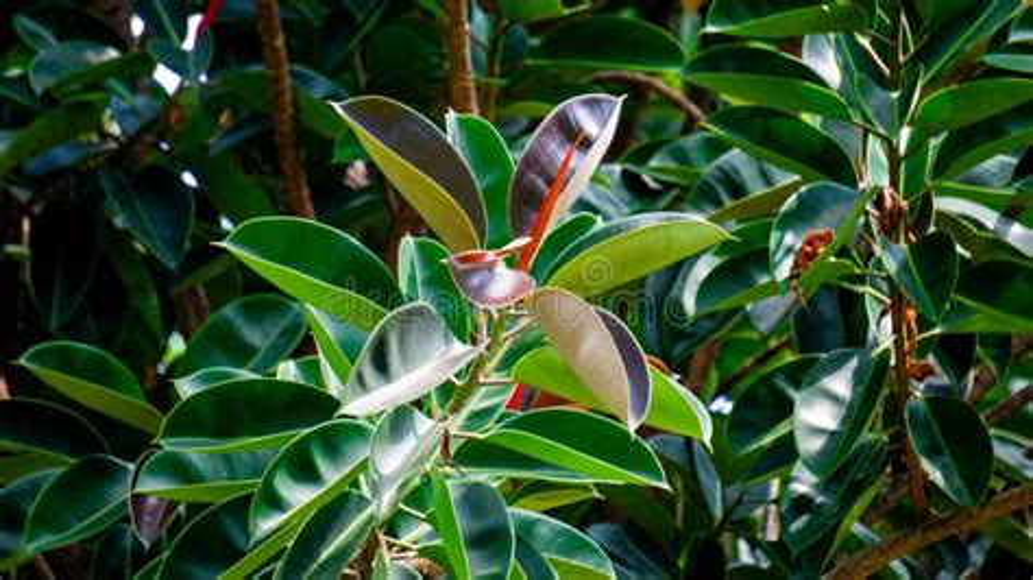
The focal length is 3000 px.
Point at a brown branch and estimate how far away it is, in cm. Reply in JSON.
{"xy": [654, 88], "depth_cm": 407.5}
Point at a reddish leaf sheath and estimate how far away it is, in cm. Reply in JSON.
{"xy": [548, 208], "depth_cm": 263.9}
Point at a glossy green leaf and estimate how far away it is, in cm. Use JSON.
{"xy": [572, 389], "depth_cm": 275.2}
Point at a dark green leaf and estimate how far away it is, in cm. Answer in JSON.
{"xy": [245, 415], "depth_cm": 285.7}
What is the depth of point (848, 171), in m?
3.424
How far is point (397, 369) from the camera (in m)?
2.585
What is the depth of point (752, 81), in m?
3.434
